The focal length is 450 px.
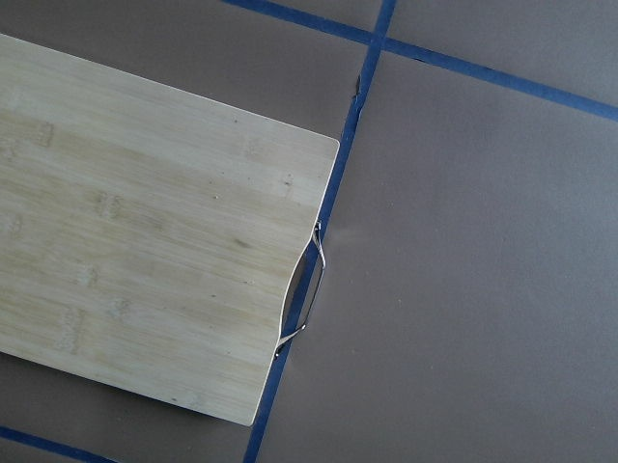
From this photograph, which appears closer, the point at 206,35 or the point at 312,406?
the point at 206,35

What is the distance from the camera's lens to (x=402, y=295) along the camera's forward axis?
1.222ft

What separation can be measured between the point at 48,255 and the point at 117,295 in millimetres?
64

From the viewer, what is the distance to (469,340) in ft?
1.232

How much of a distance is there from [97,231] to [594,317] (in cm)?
41.6

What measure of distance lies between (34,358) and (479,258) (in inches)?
14.91

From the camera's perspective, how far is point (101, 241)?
359 millimetres

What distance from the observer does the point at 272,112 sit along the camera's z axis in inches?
14.16

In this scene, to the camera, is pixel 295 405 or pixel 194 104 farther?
pixel 295 405

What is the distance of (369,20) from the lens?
0.355m

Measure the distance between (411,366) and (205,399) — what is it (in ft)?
0.574

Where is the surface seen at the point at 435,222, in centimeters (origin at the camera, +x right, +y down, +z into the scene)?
(10.3, -0.6, 36.7)

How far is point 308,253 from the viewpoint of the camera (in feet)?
1.205

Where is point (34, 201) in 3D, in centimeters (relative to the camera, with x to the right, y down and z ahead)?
(-22.1, -2.3, 35.6)

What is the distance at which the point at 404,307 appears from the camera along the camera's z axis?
0.373m

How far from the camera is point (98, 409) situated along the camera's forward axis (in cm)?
37.9

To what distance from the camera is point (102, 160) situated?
1.160 ft

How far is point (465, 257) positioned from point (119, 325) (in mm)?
290

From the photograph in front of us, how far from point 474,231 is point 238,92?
22.3 cm

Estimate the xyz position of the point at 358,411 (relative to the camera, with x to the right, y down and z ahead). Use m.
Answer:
(0.041, 0.155, 0.381)
